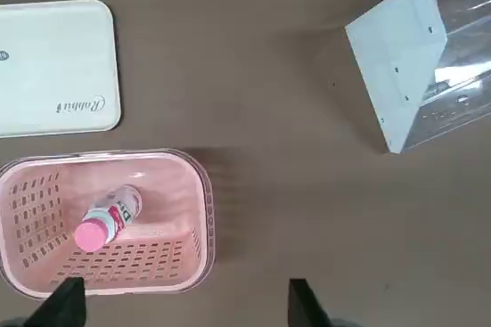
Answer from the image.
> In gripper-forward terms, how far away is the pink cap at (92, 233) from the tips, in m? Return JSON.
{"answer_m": 0.269}
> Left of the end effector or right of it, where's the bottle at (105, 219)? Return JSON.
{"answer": "left"}
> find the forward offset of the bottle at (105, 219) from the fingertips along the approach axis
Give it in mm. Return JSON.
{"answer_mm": 292}
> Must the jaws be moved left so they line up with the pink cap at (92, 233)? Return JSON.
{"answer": true}
